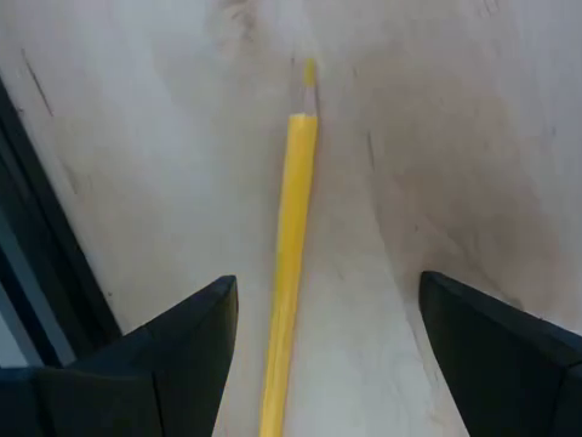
**Which one is closer up, the spot at pixel (564, 125) or the spot at pixel (376, 401)?**
the spot at pixel (564, 125)

**I'm trying to figure out if the spot at pixel (164, 355) or the spot at pixel (438, 217) is closer to the camera. Which?**
the spot at pixel (164, 355)

**depth from camera for the spot at pixel (161, 103)**
0.111 metres

